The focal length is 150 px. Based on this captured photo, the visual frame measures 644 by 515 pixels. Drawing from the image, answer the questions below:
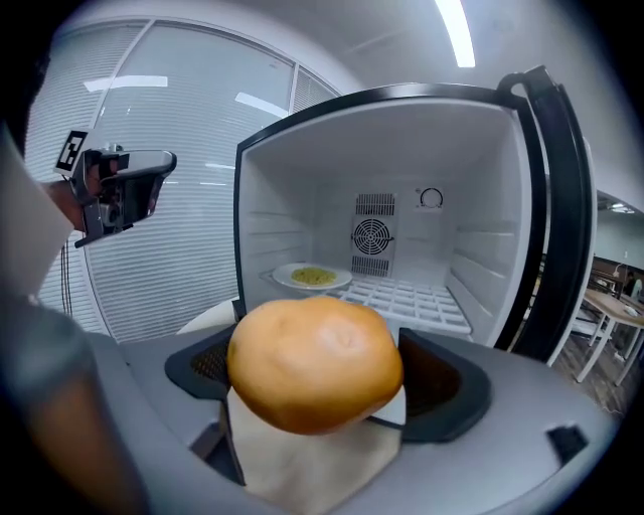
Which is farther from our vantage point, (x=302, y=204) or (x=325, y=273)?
(x=302, y=204)

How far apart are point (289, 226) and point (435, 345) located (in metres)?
0.341

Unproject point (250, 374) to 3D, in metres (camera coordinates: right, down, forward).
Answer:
(-0.038, 0.062, 0.064)

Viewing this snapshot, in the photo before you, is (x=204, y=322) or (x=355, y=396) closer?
(x=355, y=396)

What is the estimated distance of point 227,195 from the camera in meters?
0.691

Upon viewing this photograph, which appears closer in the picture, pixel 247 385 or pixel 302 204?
pixel 247 385

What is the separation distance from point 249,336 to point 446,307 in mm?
256

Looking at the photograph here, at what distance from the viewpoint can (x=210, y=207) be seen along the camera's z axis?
643mm

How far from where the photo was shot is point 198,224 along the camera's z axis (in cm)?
61.8

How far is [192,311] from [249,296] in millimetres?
683

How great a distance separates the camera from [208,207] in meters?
0.637

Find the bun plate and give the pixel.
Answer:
(390, 408)

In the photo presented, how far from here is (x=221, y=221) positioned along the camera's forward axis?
0.697 meters

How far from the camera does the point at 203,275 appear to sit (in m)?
0.672

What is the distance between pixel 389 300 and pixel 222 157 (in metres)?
0.938

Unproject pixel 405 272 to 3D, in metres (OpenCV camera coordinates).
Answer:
(0.184, 0.034, 0.316)

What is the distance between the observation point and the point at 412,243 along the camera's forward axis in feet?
0.981

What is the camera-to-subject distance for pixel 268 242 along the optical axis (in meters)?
0.308
